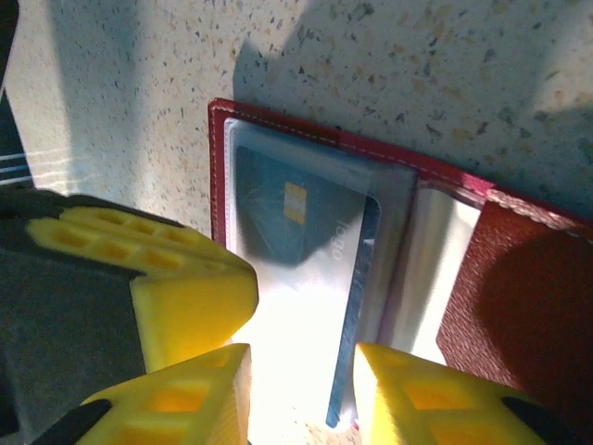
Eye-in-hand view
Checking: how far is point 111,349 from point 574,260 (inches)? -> Approximately 4.0 in
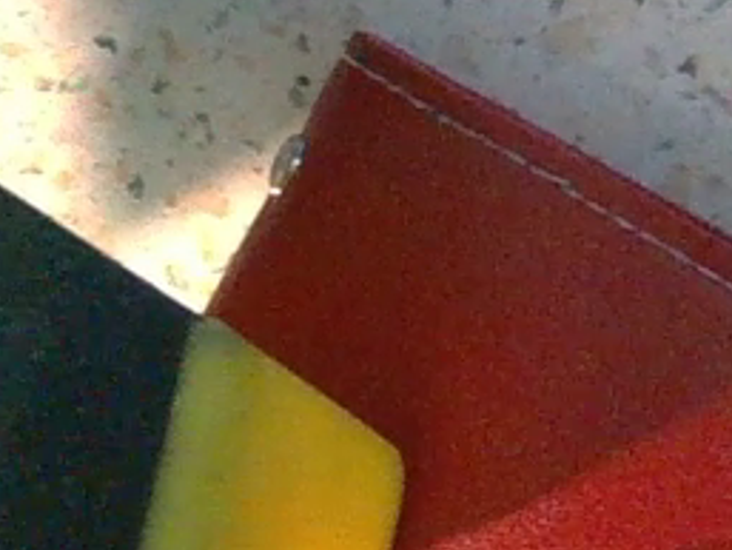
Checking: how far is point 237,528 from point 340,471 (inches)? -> Approximately 0.6 in
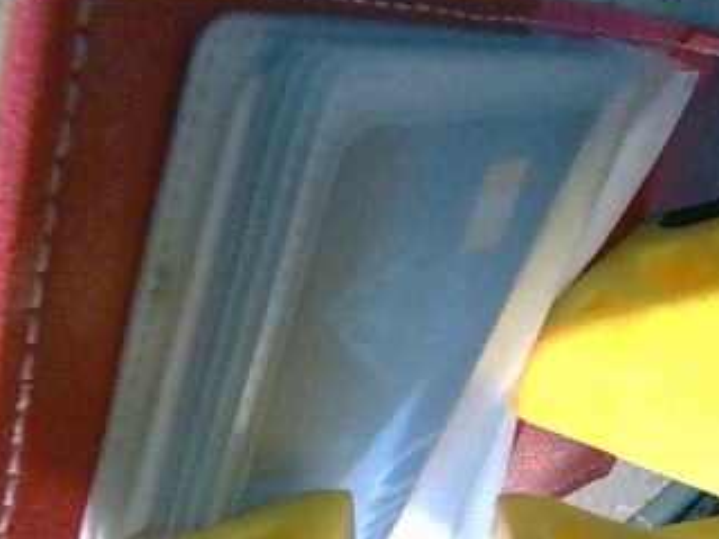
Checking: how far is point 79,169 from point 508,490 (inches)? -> Approximately 4.9 in
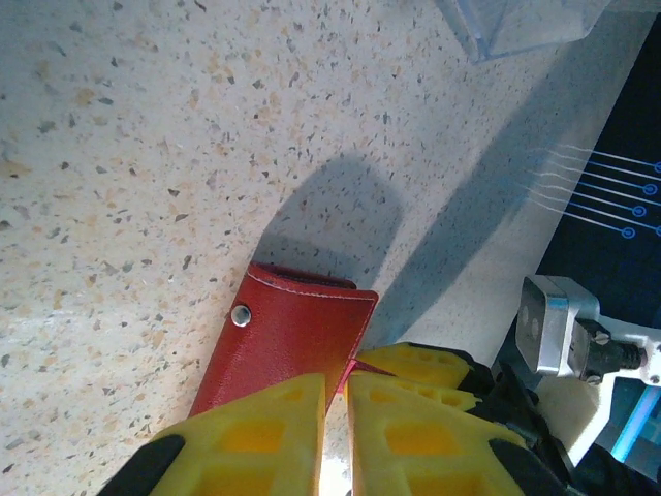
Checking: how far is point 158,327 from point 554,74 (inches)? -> Approximately 13.4 in
